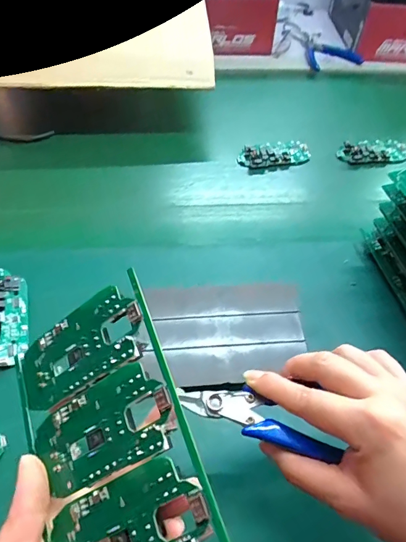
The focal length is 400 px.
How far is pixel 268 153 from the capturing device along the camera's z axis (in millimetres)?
536

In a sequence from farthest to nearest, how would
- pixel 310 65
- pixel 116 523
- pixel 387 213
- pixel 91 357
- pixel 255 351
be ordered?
pixel 310 65 > pixel 387 213 > pixel 255 351 > pixel 91 357 > pixel 116 523

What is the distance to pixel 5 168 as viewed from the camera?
1.734 ft

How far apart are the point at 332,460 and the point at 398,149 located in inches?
18.51

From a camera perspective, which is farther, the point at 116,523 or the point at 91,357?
the point at 91,357

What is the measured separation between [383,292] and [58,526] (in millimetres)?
344

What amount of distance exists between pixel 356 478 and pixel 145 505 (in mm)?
113

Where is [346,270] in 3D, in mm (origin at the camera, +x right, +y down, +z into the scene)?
(152, -1, 428)

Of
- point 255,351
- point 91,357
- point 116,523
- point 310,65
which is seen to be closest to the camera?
point 116,523

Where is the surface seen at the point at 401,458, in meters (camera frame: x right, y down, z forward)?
(0.099, 0.093, 0.201)

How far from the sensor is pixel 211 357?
0.353 metres

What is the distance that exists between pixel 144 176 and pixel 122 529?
43.0cm

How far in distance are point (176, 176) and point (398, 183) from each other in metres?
0.271

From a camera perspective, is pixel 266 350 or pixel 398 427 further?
pixel 266 350

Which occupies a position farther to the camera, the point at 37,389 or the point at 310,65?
the point at 310,65

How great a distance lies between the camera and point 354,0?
0.680 metres

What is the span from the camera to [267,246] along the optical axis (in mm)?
447

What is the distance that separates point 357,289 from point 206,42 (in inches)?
14.54

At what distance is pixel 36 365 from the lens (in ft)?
0.822

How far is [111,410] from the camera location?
212 millimetres

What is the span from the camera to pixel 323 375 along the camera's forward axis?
9.49 inches

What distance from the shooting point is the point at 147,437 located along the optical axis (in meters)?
0.195

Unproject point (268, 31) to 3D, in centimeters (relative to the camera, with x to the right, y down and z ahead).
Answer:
(10.9, -39.9, 67.5)
